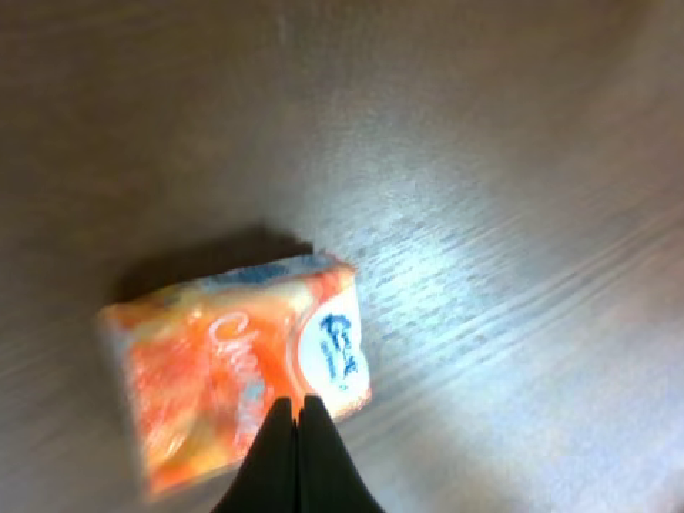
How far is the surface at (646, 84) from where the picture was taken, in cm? 23.0 cm
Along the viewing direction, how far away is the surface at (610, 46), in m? 0.210 m
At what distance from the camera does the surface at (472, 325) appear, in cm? 21.5 cm
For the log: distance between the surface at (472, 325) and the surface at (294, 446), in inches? 6.2 in
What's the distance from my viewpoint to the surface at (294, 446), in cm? 7.1 cm
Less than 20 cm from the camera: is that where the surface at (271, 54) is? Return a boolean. true
